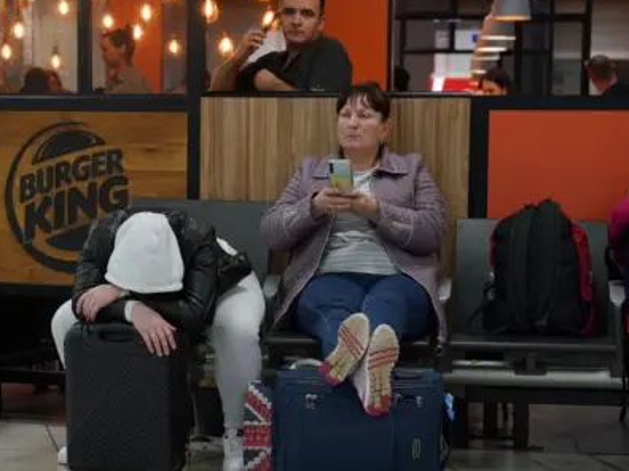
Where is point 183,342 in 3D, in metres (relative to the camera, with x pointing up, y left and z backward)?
(-0.34, 0.42, -4.64)

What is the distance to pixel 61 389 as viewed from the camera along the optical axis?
264 inches

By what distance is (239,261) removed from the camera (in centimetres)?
497

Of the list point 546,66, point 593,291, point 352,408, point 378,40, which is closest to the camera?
point 352,408

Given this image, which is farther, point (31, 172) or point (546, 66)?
point (546, 66)

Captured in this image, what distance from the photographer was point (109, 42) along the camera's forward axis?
19.7ft

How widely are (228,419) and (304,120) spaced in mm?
1338

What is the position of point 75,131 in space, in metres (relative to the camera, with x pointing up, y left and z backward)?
(0.42, 0.96, -5.84)

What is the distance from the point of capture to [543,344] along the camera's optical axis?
15.9 ft

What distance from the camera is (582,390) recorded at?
5.04 metres

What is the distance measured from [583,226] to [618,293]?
44 cm

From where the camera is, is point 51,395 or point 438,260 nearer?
point 438,260

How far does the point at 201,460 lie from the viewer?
507 centimetres

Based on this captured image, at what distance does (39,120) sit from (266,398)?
186 centimetres

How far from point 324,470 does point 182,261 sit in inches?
33.2

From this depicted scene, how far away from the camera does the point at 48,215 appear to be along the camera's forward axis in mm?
5884

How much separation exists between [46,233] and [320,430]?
1958 mm

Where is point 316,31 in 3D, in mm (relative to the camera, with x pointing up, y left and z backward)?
(808, -6, -5783)

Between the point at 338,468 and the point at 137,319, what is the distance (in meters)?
0.78

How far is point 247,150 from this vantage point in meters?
5.69

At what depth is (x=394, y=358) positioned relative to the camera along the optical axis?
173 inches

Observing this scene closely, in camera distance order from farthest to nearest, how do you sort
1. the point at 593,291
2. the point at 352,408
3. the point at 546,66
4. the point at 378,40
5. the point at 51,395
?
the point at 546,66 → the point at 378,40 → the point at 51,395 → the point at 593,291 → the point at 352,408
